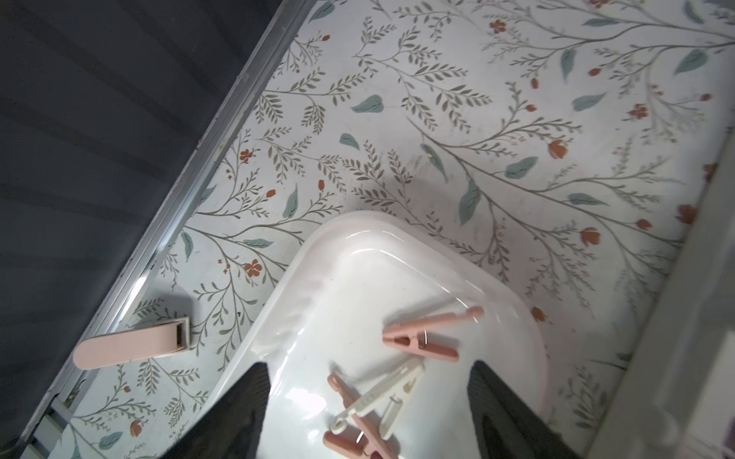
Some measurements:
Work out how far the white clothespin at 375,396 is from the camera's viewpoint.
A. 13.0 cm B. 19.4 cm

B

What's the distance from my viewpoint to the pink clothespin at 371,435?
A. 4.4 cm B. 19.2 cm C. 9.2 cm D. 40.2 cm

B

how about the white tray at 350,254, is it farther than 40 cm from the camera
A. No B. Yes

A

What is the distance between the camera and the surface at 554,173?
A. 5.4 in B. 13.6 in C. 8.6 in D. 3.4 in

C

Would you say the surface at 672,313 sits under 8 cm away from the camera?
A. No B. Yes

A

